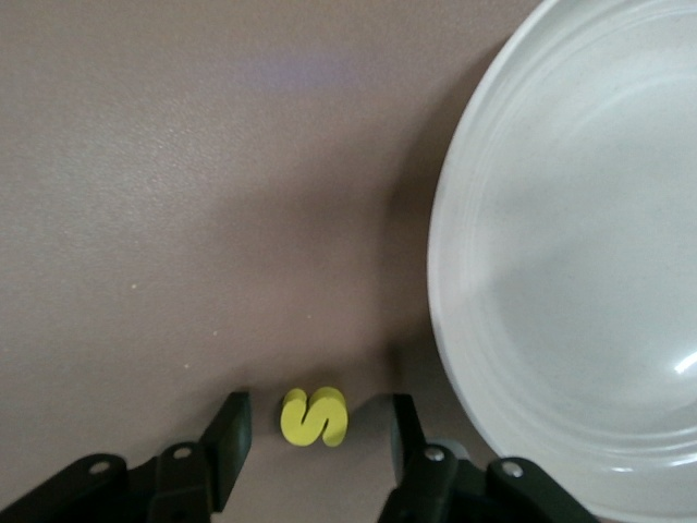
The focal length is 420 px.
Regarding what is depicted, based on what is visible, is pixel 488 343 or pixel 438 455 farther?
pixel 488 343

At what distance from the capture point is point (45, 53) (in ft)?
0.441

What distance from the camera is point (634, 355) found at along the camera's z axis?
15.9 centimetres

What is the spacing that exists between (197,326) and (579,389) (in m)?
0.144

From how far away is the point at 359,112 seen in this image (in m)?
0.143

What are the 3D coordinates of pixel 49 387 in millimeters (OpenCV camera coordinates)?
(-110, 45, 152)

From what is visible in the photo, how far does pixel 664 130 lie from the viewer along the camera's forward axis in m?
0.146

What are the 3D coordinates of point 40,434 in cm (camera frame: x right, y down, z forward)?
(-11.5, 6.3, 15.4)

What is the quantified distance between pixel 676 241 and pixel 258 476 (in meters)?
0.180

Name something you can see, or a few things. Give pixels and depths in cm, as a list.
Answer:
- beige plate (566, 263): 15.1 cm

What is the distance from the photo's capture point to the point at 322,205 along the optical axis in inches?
5.80

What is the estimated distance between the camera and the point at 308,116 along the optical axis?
142 mm

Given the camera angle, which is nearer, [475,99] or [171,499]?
[171,499]

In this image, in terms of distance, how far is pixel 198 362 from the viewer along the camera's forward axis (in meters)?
0.154

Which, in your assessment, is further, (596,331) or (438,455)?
(596,331)

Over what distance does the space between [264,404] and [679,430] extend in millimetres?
162

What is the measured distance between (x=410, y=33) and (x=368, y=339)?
10.7cm

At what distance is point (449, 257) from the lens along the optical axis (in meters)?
0.137
